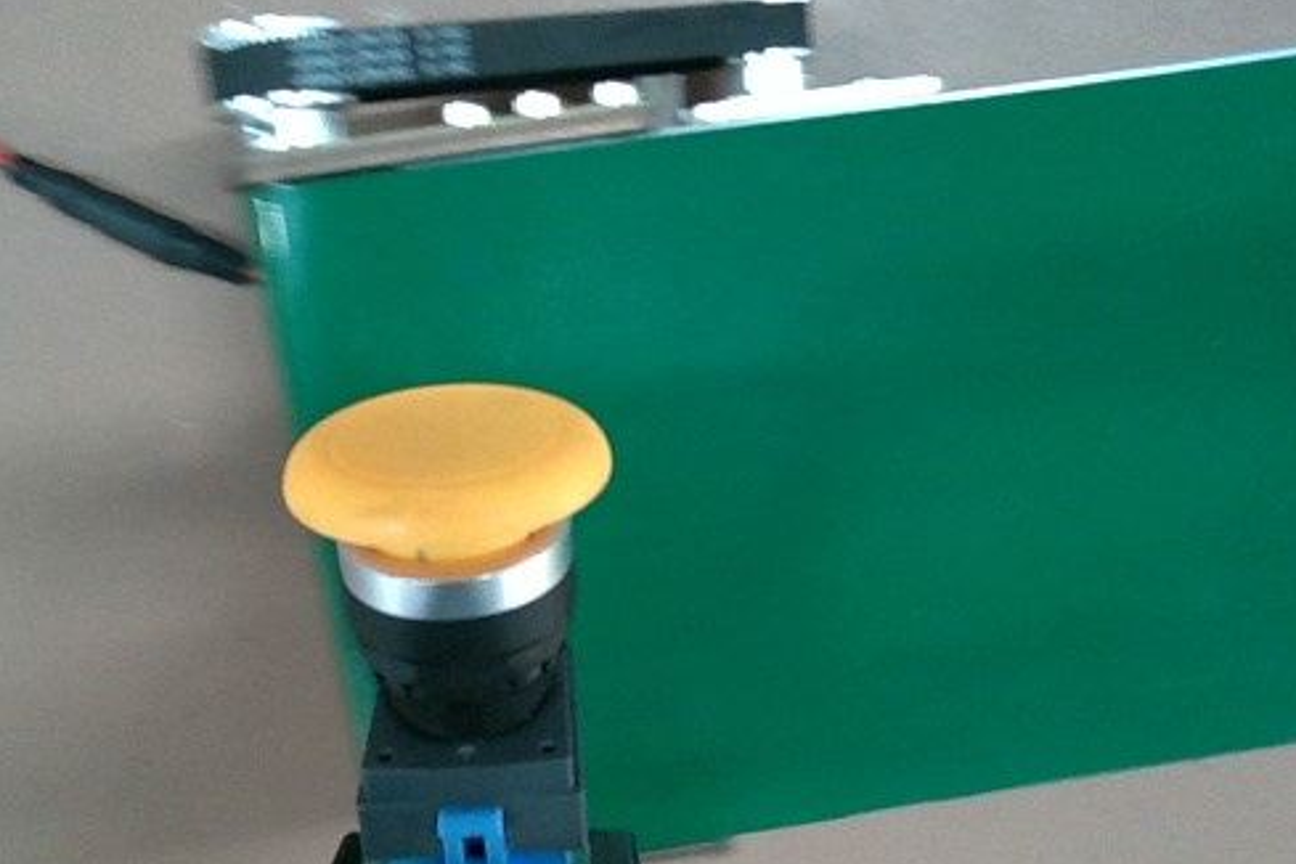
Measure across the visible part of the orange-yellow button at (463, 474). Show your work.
True size: about 3.6 cm
Endpoints: (284, 474), (610, 474)
Size in the image = 610 - 284 = 326 px
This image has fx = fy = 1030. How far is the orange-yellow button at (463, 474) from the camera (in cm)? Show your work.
Distance = focal length * true size / size in the image = 1030 * 3.6 / 326 = 11.4 cm
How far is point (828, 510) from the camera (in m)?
0.209
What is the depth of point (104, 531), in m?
0.272
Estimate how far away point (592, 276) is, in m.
0.196
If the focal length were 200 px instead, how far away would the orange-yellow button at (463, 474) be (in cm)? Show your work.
Distance = focal length * true size / size in the image = 200 * 3.6 / 326 = 2.2 cm
